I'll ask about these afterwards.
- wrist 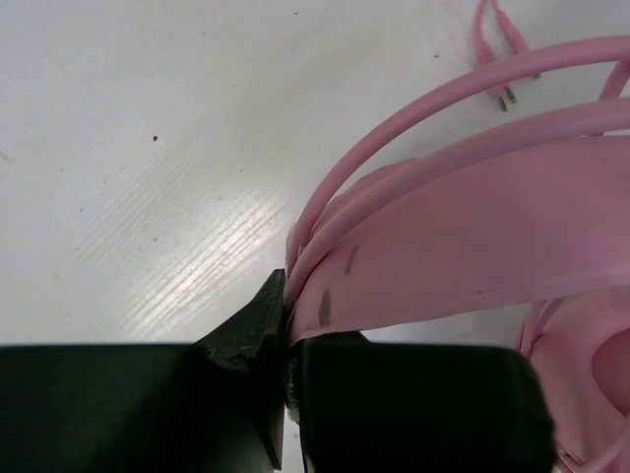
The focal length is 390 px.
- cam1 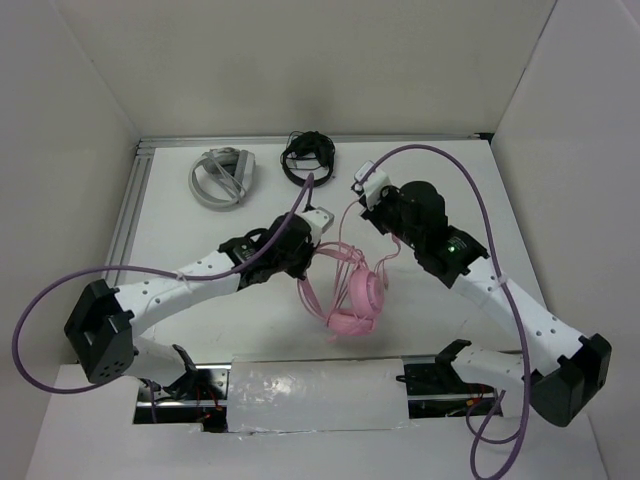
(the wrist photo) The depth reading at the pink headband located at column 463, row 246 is 8 centimeters.
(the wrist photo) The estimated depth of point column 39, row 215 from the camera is 27 centimeters.
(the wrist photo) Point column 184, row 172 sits 27 centimeters from the camera.
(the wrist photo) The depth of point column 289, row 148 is 27 centimeters.
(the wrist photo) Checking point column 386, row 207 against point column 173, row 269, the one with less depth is point column 386, row 207.
